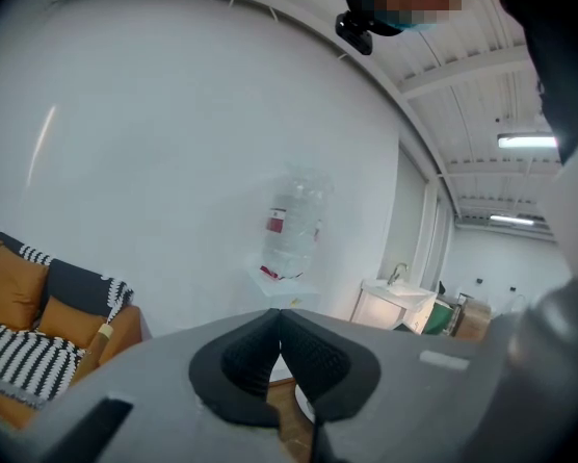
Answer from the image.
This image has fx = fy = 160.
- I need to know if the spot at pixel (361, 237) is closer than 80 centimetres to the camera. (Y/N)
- N
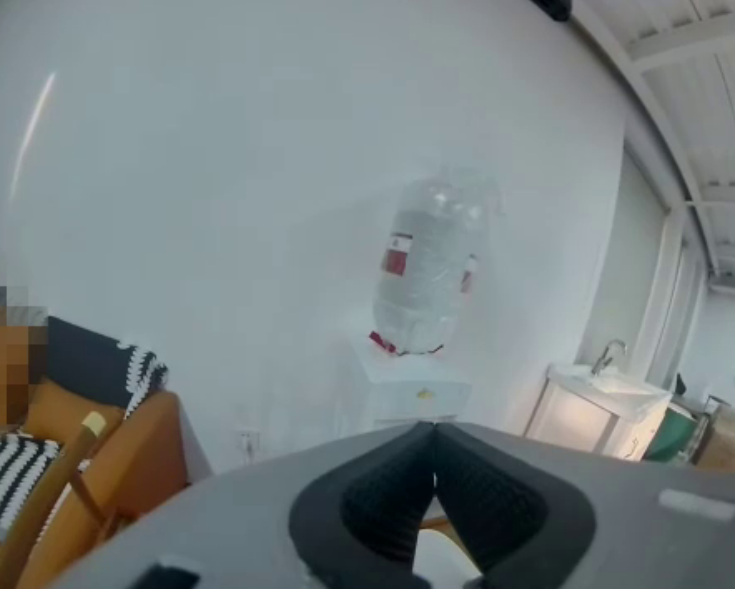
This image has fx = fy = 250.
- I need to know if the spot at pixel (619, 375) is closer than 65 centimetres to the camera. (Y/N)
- N
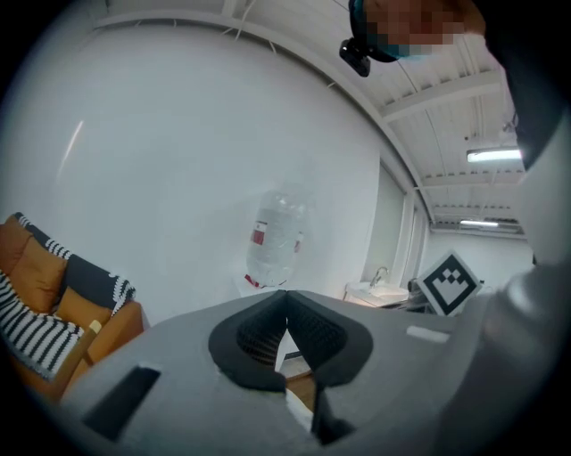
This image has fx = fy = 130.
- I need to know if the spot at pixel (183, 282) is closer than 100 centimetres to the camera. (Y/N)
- Y
